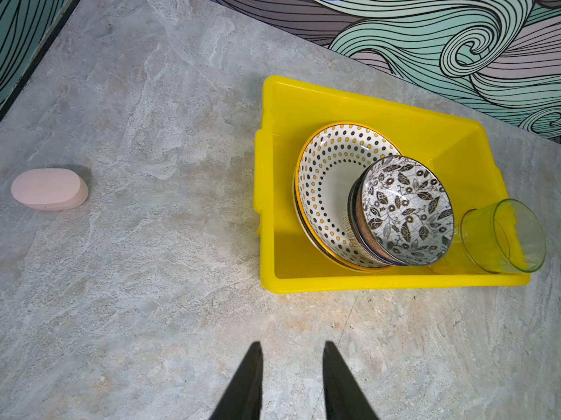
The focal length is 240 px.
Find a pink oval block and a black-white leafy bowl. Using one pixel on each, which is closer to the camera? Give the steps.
Pink oval block: at (50, 188), depth ≈ 25.5 cm
Black-white leafy bowl: at (400, 213), depth ≈ 30.4 cm
Compare the depths: 25.5 < 30.4
Answer: pink oval block
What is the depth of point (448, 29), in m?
0.462
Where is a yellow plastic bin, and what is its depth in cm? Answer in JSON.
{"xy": [447, 143], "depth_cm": 41.7}
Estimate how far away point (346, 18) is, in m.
0.461
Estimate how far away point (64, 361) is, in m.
0.237
